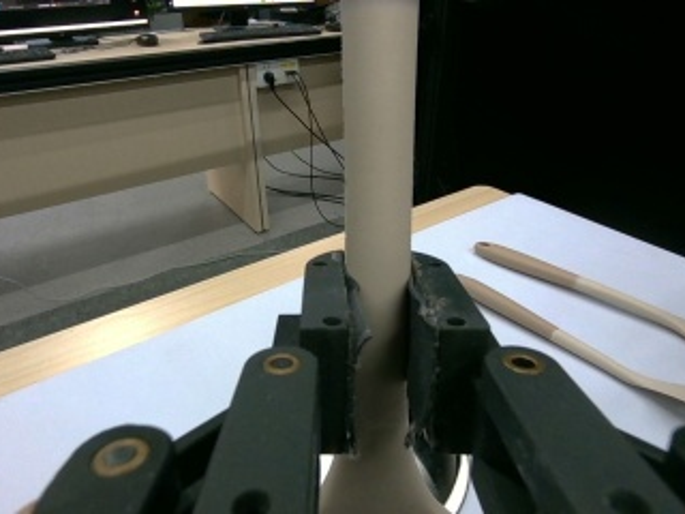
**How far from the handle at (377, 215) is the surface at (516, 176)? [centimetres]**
152.0 centimetres

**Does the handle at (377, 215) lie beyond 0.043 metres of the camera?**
yes

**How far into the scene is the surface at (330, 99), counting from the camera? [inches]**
72.9 inches

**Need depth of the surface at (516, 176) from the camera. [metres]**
1.487 metres

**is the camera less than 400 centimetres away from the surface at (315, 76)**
yes

